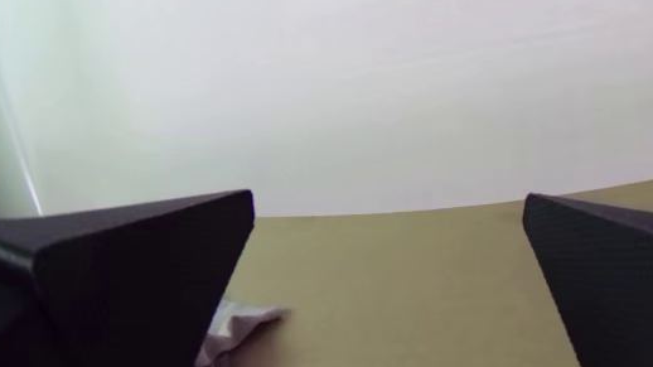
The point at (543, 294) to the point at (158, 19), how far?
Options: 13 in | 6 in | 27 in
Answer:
27 in
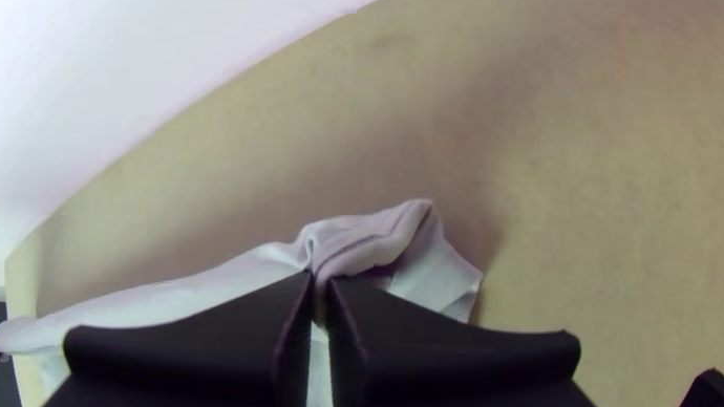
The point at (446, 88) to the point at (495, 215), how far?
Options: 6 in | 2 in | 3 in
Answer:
3 in
